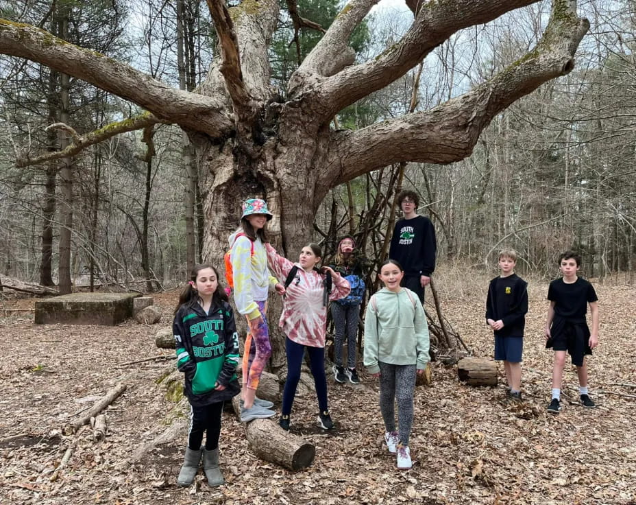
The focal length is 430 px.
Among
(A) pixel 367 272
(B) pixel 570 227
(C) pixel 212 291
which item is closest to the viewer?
(C) pixel 212 291

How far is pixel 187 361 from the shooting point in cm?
261

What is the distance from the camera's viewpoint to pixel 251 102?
4027 millimetres

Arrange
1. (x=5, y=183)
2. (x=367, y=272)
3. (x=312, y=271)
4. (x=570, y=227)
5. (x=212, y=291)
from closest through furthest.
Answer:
(x=212, y=291) < (x=312, y=271) < (x=367, y=272) < (x=5, y=183) < (x=570, y=227)

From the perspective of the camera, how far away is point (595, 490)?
2723 mm

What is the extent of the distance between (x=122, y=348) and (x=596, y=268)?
21.6 m

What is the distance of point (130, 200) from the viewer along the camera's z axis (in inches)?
766

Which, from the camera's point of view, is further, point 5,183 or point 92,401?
point 5,183

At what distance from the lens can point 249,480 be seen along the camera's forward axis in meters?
2.74

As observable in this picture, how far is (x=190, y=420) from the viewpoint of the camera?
9.64ft

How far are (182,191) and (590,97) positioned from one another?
650 inches

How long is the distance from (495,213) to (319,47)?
14884 millimetres

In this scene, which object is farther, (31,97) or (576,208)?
(576,208)

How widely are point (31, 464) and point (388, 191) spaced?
4.22 metres

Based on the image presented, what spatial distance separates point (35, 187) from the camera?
654 inches

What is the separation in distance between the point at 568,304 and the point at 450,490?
90.9 inches

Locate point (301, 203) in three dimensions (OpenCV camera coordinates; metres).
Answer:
(-0.16, -0.48, 4.19)

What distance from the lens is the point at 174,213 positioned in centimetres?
2270

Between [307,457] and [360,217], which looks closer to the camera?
[307,457]

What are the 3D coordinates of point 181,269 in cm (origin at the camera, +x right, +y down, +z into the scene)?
(-545, 67, 1712)

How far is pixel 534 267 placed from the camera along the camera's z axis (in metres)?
14.7

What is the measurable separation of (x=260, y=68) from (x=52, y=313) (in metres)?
6.47

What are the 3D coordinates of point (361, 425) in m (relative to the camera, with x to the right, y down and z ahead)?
(0.36, 1.44, 3.57)
